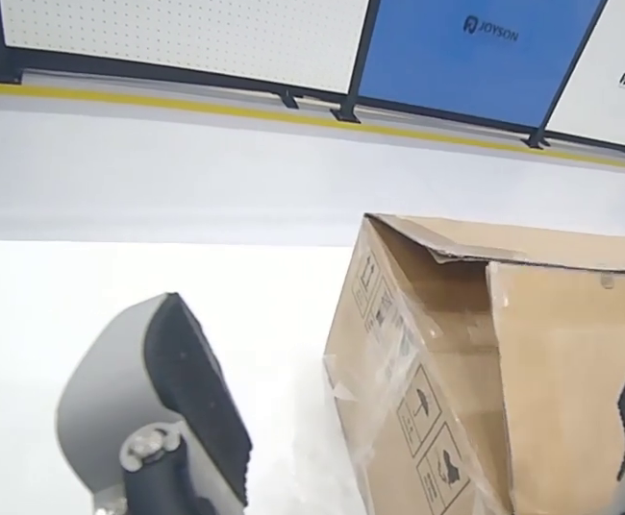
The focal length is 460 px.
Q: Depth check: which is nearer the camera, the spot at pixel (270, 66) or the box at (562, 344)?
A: The box at (562, 344).
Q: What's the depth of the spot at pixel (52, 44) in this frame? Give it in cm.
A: Around 212.6 cm.
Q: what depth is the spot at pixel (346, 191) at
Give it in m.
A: Around 2.016 m.
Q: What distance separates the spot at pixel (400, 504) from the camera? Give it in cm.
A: Around 26.8 cm.
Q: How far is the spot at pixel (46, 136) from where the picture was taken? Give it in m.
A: Around 1.865 m.
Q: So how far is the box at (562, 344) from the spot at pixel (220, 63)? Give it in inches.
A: Around 94.9 in.
